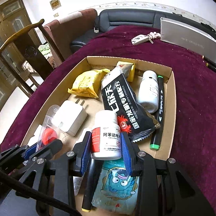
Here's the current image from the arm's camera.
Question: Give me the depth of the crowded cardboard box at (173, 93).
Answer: 138 mm

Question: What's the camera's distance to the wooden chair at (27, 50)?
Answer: 426 mm

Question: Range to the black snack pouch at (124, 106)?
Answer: 129 mm

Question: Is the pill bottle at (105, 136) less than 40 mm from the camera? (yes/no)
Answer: No

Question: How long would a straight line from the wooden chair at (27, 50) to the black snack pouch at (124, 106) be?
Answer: 716 mm

